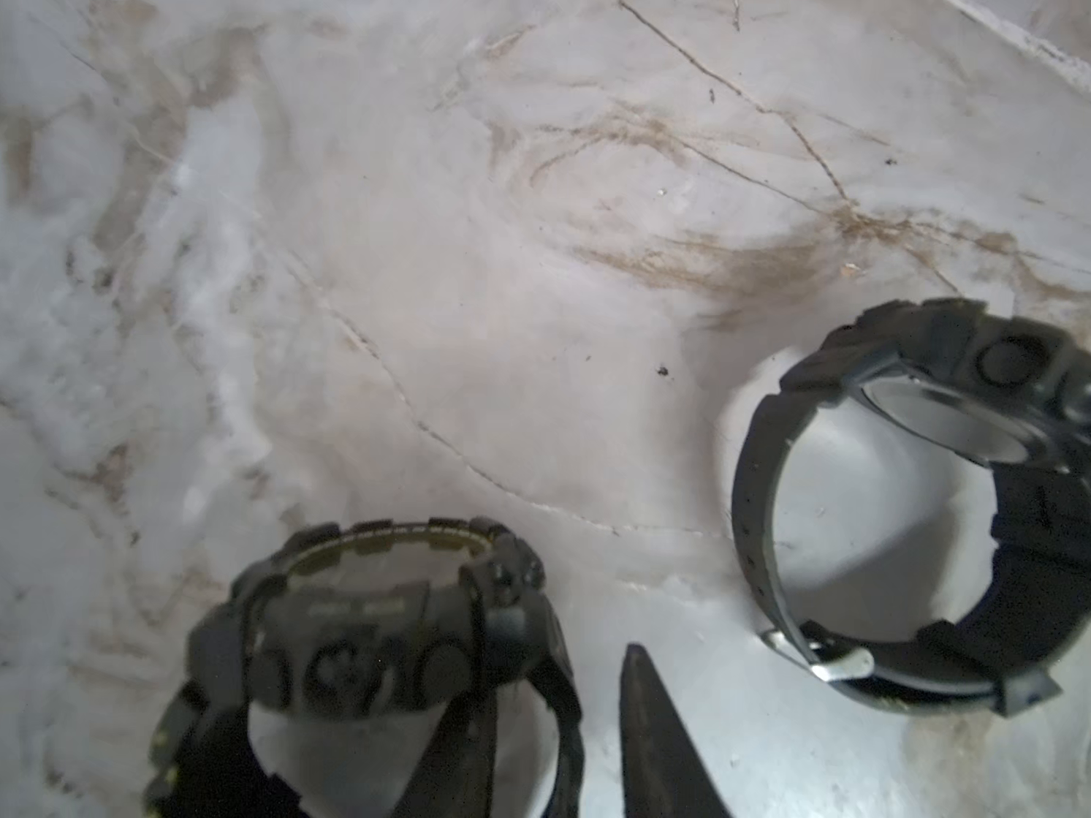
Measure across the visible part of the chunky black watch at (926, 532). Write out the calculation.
Real size: about 7.5 cm
Edge pixels: (871, 704), (996, 317)
Apparent size = sqrt((996 - 871)^2 + (704 - 317)^2) = 407 px
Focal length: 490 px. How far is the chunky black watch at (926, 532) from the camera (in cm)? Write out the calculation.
Distance = focal length * real size / apparent size = 490 * 7.5 / 407 = 9.0 cm
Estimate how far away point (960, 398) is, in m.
0.097
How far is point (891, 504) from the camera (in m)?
0.130
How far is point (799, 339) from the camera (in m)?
0.137
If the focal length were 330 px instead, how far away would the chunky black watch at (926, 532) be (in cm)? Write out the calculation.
Distance = focal length * real size / apparent size = 330 * 7.5 / 407 = 6.1 cm
